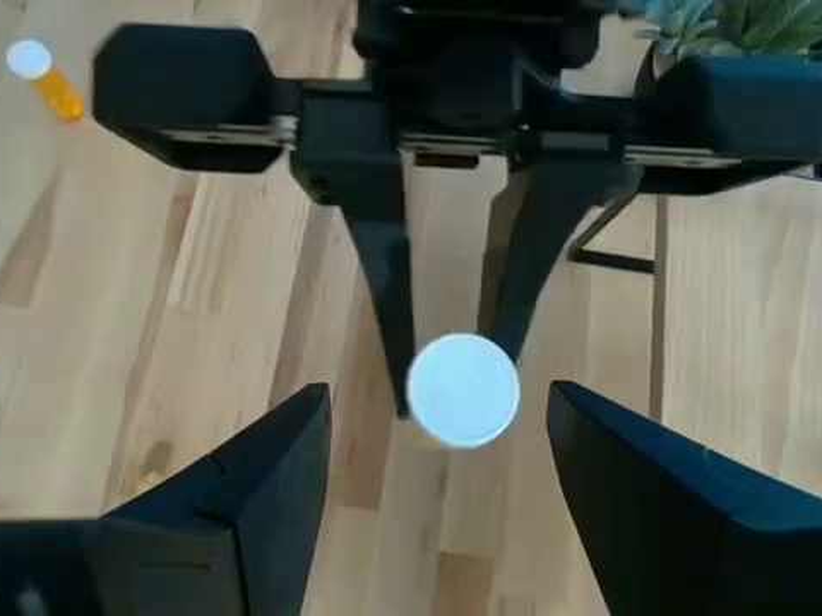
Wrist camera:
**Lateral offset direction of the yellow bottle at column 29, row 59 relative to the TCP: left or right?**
left

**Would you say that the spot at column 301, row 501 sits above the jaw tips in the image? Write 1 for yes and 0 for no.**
0.

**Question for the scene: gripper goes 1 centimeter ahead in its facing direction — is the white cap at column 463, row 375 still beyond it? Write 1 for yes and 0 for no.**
1

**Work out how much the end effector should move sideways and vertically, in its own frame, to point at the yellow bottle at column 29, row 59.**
Move the gripper 10.4 inches to the left and 3.3 inches up.

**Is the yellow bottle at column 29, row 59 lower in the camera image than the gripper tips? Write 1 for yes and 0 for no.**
0.

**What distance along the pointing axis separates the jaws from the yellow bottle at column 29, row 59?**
About 12.5 inches, forward only.

